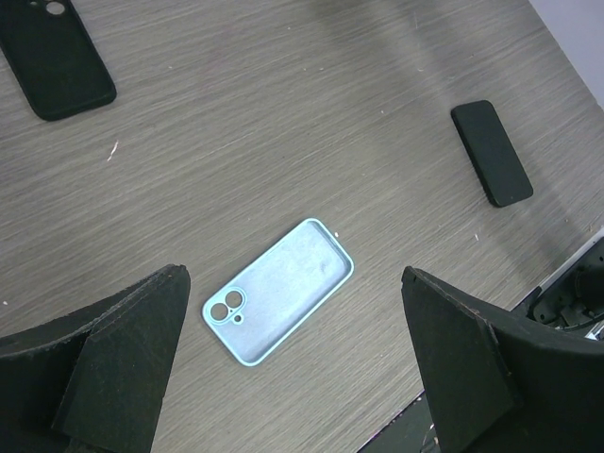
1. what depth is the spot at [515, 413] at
I'd estimate 7 cm.
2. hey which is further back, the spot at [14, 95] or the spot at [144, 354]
The spot at [14, 95].
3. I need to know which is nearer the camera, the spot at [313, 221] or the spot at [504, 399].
The nearer one is the spot at [504, 399].
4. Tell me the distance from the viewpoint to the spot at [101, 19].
38 cm.
